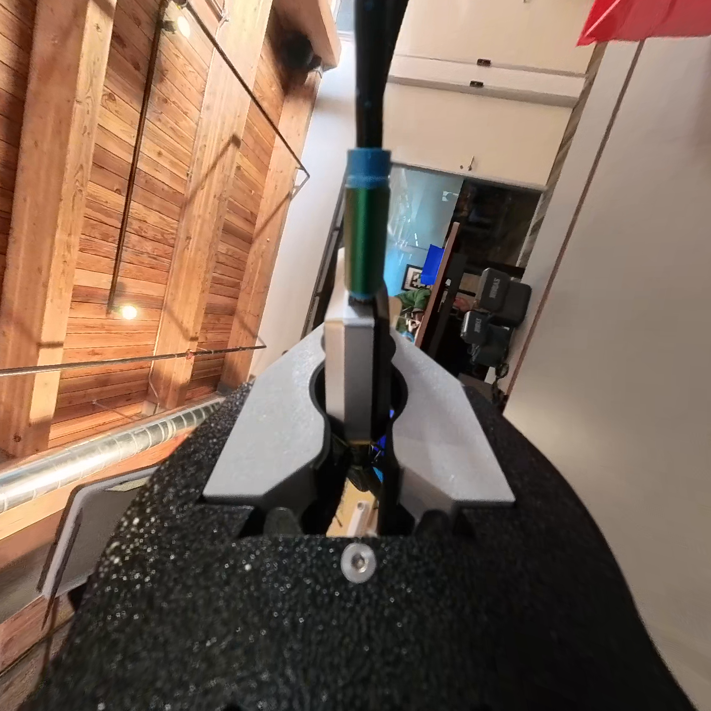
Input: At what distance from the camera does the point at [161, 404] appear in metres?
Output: 3.21 meters
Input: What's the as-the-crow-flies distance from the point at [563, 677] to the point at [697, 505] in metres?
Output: 0.20 meters
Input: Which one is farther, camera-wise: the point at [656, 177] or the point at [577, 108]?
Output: the point at [577, 108]
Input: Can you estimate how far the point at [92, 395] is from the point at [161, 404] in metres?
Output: 0.63 meters
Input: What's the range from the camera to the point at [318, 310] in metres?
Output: 4.28 meters
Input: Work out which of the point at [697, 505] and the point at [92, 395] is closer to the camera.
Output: the point at [697, 505]
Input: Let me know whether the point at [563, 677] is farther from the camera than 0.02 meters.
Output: yes
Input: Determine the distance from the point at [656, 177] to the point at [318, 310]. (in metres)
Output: 4.11 meters
